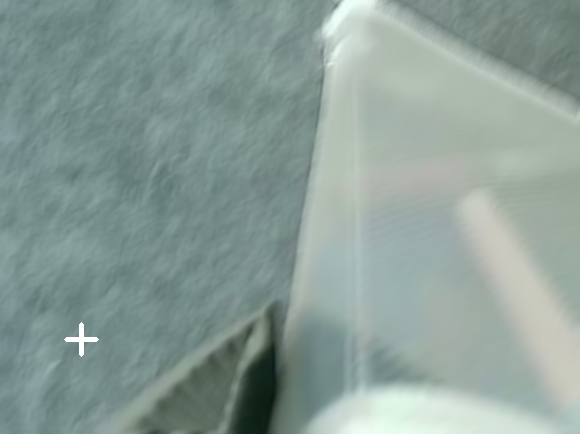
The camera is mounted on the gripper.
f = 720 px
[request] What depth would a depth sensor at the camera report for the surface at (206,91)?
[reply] It's roughly 0.255 m from the lens.
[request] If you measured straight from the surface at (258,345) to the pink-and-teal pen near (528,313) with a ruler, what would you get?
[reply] 0.155 m or so.
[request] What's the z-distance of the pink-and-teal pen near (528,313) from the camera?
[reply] It's roughly 0.249 m from the lens.
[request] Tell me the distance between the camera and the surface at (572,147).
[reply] I'd say 0.256 m.
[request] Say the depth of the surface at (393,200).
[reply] Roughly 0.245 m.
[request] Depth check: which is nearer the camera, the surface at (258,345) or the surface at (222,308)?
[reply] The surface at (258,345), it seems.
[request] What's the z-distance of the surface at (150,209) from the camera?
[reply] The camera is 0.254 m from the surface at (150,209).
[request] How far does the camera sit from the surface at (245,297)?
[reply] It's about 0.255 m away.
